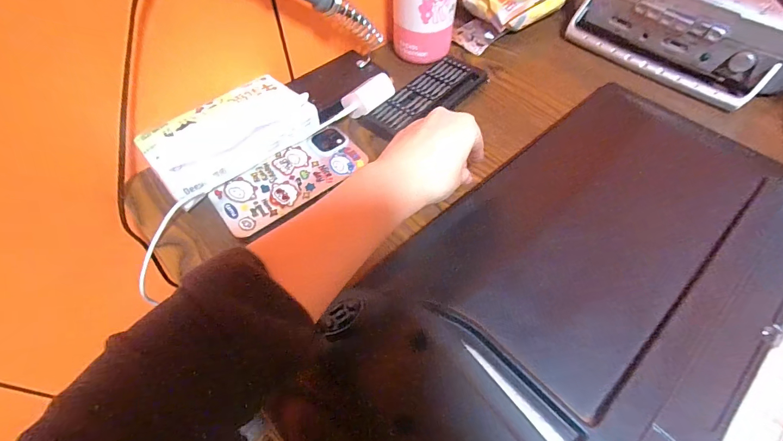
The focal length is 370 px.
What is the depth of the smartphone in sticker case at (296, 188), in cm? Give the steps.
Edges: (222, 220), (352, 141)
Actual size ~ 14.4 cm
Size in pixels = sqrt((352 - 222)**2 + (220 - 141)**2) = 152 px
Distance = focal length * actual size / size in pixels = 370 * 14.4 / 152 = 35.1 cm
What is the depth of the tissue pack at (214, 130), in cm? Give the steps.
Edges: (154, 170), (307, 96)
Actual size ~ 16.3 cm
Size in pixels = sqrt((307 - 154)**2 + (170 - 96)**2) = 170 px
Distance = focal length * actual size / size in pixels = 370 * 16.3 / 170 = 35.5 cm
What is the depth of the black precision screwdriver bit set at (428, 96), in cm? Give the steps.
Edges: (378, 136), (472, 65)
Actual size ~ 13.4 cm
Size in pixels = sqrt((472 - 378)**2 + (136 - 65)**2) = 118 px
Distance = focal length * actual size / size in pixels = 370 * 13.4 / 118 = 42.0 cm
